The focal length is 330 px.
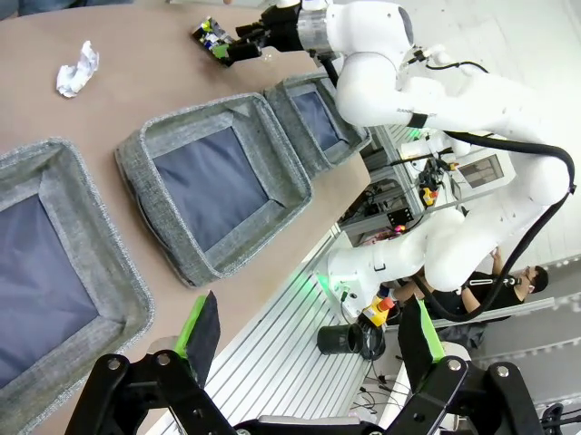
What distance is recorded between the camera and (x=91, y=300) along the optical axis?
332 mm

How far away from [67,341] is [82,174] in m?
0.19

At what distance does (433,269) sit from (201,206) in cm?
51.5

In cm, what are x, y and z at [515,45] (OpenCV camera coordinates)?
(189.0, -146.9, 193.7)

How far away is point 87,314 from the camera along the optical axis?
0.33 metres

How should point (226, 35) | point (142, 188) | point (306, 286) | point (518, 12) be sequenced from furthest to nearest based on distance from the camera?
1. point (518, 12)
2. point (306, 286)
3. point (226, 35)
4. point (142, 188)

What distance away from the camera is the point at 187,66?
55.5cm

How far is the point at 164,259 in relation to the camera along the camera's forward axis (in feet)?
1.44

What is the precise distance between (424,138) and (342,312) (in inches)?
40.17

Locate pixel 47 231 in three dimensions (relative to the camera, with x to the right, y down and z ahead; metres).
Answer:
(-0.268, 0.008, 0.307)

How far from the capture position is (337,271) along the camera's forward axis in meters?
0.85

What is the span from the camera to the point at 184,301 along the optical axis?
449 mm

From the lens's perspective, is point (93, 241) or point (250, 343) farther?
point (250, 343)

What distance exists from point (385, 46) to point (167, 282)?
18.99 inches

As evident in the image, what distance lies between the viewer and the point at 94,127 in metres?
0.40

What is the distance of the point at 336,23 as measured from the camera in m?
0.45

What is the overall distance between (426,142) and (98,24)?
4.668 ft

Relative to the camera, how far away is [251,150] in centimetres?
61.8

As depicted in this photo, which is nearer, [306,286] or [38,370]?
[38,370]

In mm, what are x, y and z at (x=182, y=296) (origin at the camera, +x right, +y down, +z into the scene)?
(-145, 103, 449)

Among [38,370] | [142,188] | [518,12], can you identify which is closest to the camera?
[38,370]

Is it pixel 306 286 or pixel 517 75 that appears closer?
pixel 306 286

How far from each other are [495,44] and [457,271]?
2.50 meters
